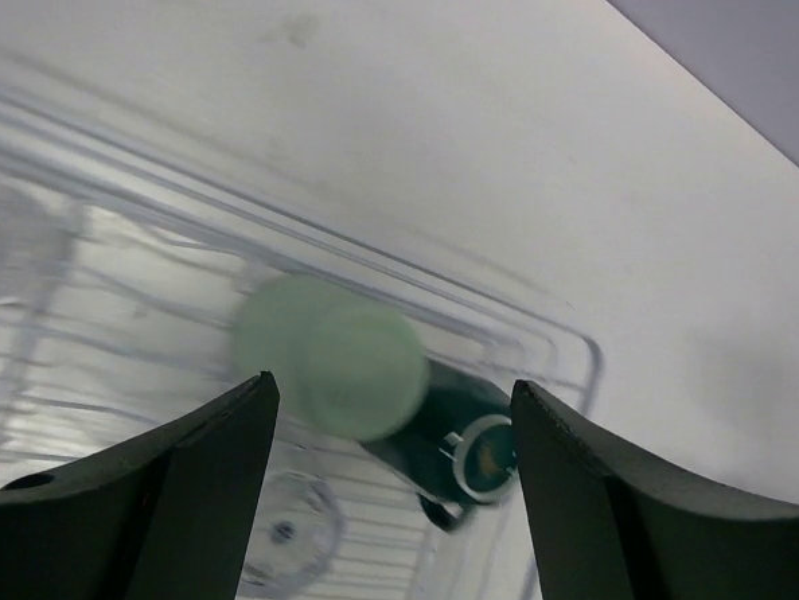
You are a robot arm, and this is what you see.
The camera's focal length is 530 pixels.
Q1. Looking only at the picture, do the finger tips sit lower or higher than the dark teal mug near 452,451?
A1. higher

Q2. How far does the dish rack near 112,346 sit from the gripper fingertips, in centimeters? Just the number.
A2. 25.0

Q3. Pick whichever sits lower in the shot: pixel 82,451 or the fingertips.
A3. pixel 82,451

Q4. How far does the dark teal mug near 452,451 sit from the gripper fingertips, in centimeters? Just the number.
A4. 13.7

